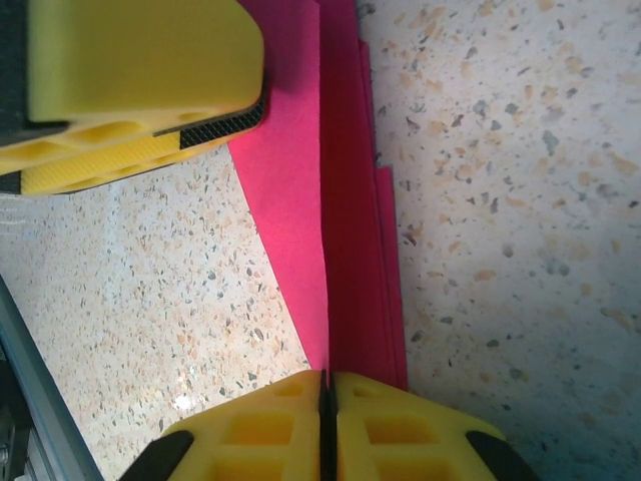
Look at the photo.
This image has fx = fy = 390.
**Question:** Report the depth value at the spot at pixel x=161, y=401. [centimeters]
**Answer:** Approximately 16.1 centimetres

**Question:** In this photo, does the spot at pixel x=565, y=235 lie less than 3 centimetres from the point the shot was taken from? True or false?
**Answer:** False

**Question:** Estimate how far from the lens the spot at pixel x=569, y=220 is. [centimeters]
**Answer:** Approximately 6.9 centimetres

